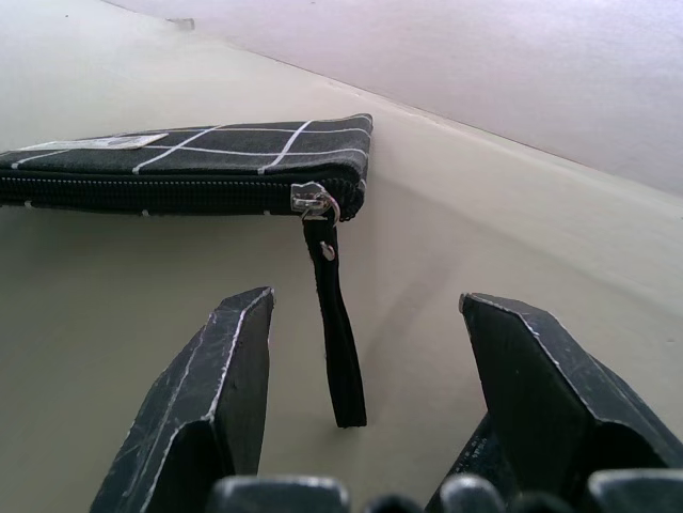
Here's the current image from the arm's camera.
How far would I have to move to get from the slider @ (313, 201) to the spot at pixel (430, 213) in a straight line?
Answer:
The real-world distance between the slider @ (313, 201) and the spot at pixel (430, 213) is approximately 7.9 centimeters.
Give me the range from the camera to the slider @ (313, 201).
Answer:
The estimated depth of the slider @ (313, 201) from the camera is 10.5 centimeters.
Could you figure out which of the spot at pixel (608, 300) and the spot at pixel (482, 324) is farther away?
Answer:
From the camera's viewpoint, the farther of the spot at pixel (608, 300) and the spot at pixel (482, 324) is the spot at pixel (608, 300).
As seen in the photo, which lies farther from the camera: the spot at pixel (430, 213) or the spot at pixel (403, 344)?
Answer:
Checking the spot at pixel (430, 213) against the spot at pixel (403, 344), the farther from the camera turns out to be the spot at pixel (430, 213).
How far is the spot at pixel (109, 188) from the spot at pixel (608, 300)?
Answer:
Taking depth into account, the spot at pixel (109, 188) and the spot at pixel (608, 300) are 16.1 centimeters apart.
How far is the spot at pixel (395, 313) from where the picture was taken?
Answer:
From the viewpoint of this photo, the spot at pixel (395, 313) is 13.6 centimeters away.
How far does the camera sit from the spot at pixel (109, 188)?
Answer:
From the look of it, the spot at pixel (109, 188) is 12.5 centimeters from the camera.
